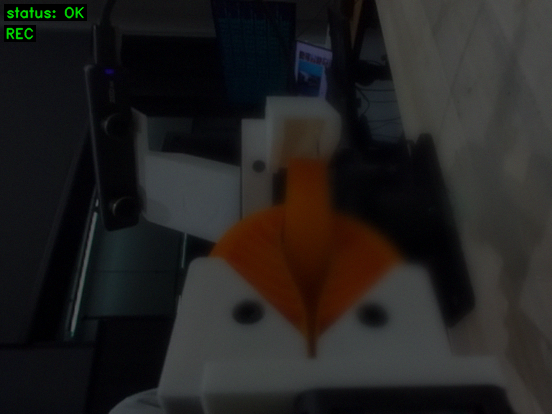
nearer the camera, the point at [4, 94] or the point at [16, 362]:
the point at [16, 362]
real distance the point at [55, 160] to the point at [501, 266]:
3.03 m
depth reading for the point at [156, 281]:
3.12 m
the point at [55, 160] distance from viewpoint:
2.85 m
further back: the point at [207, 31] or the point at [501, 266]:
the point at [207, 31]
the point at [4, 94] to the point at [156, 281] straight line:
1.71 m
